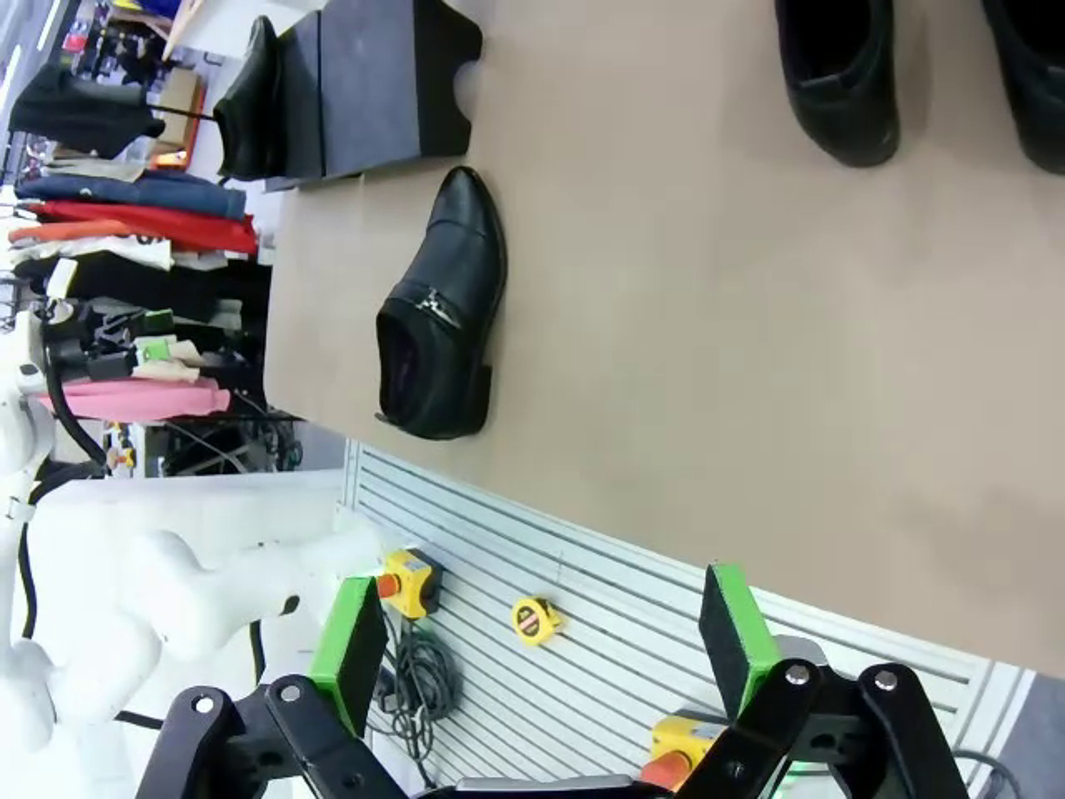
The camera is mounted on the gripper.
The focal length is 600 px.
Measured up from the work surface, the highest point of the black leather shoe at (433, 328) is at ninety-two millimetres.
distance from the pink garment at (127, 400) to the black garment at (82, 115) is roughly one thousand twenty-seven millimetres
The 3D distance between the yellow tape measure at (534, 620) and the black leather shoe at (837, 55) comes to six hundred sixty-two millimetres.
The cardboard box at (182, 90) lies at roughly four thousand forty-nine millimetres from the camera.
